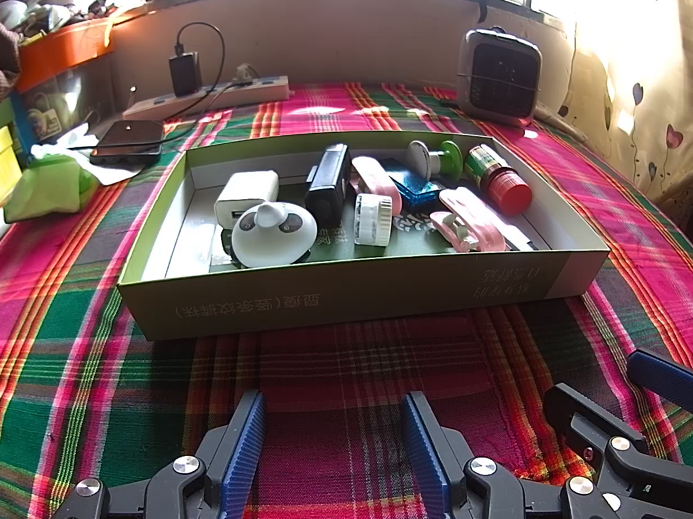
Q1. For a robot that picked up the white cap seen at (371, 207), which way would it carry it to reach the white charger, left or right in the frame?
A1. left

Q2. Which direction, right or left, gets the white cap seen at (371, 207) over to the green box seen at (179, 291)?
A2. left

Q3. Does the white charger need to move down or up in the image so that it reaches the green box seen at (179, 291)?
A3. down

